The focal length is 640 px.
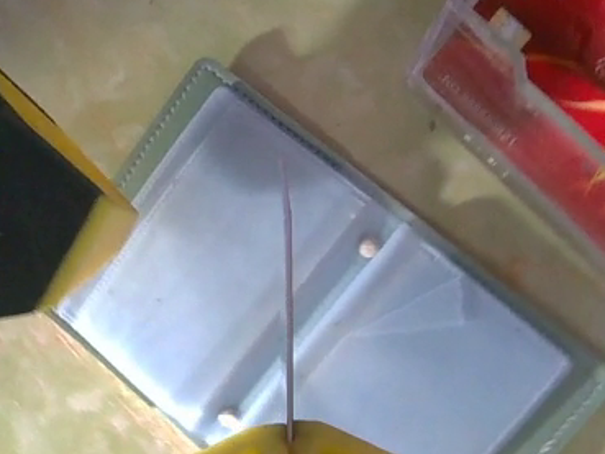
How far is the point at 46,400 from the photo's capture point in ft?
0.74

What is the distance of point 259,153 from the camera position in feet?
0.65

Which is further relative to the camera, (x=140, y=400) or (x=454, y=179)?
(x=140, y=400)

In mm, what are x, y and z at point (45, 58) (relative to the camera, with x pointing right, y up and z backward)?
(-91, 60, -220)

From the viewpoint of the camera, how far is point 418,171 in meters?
0.20

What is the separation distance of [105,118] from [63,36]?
34 millimetres

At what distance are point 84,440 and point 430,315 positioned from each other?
128 millimetres

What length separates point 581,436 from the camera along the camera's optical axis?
0.632ft

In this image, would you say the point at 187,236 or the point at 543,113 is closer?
the point at 543,113

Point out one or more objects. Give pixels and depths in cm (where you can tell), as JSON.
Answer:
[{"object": "red card", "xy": [586, 90], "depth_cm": 15.6}, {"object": "clear plastic box", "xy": [602, 140]}, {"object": "open holder", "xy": [225, 238], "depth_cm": 20.1}]

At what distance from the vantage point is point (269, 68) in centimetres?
20.5

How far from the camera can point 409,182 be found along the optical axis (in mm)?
199

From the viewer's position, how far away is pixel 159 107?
8.39 inches

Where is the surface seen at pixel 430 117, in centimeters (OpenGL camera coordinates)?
(3.9, 3.4, -19.6)

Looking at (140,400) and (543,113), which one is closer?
(543,113)

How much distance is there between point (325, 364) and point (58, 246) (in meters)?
0.09

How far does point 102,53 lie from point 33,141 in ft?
0.31

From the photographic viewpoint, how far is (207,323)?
0.667 feet
